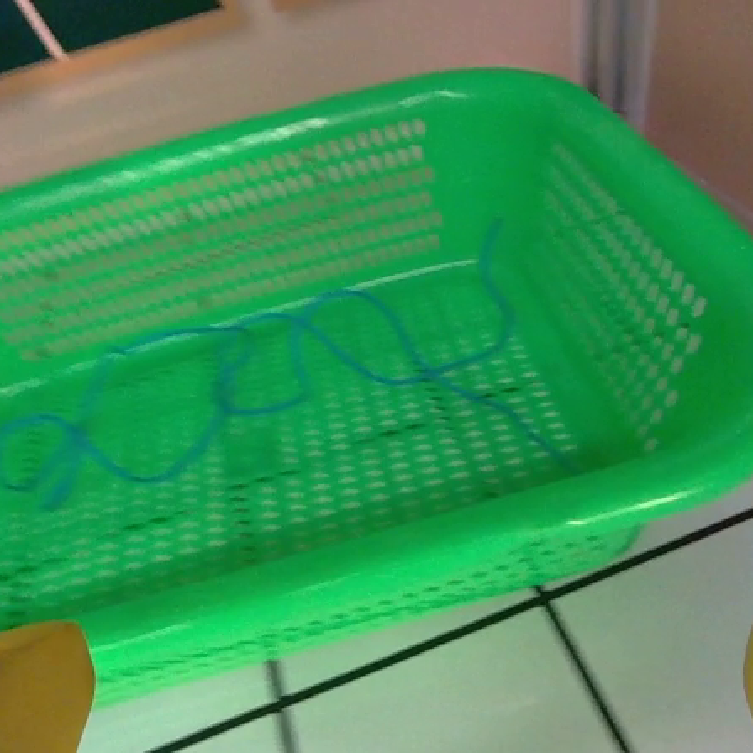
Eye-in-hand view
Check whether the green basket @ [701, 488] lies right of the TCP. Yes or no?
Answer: Yes.
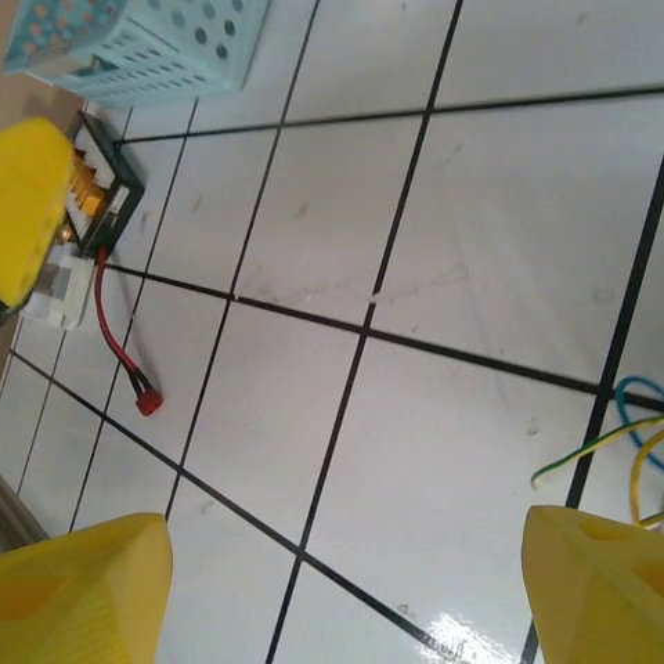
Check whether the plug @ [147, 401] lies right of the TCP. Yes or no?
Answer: No.
